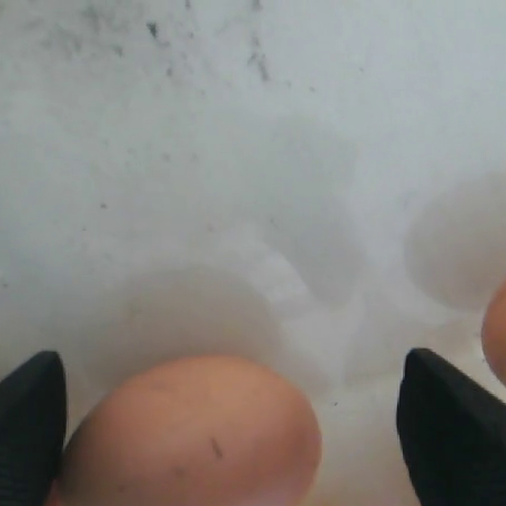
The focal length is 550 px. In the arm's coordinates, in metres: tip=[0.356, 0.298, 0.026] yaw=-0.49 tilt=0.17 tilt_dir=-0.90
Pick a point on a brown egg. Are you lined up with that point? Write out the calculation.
Brown egg: at (204, 444)
Spot straight below the gripper: (236, 388)
Error right in the image ~ -0.009 m
Error up in the image ~ 0.006 m, ignoring height (the point only appears below the landing spot because of the viewpoint)
Image right, in the arm's axes = (cos(yaw), sin(yaw)) = (cos(-0.49), sin(-0.49)) = (0.882, -0.471)
Image up, in the arm's axes = (-sin(yaw), cos(yaw)) = (0.471, 0.882)
Move = error right * image right + error up * image up = -0.009 * (0.882, -0.471) + 0.006 * (0.471, 0.882) = (-0.005, 0.010) m
Target = tip + move = (0.356, 0.298) + (-0.005, 0.010) = (0.351, 0.308) m
Length of the move = sqrt((-0.005)**2 + 0.010**2) = 0.011 m
Lined up (within 0.02 m)? 0.011 < 0.02, so yes
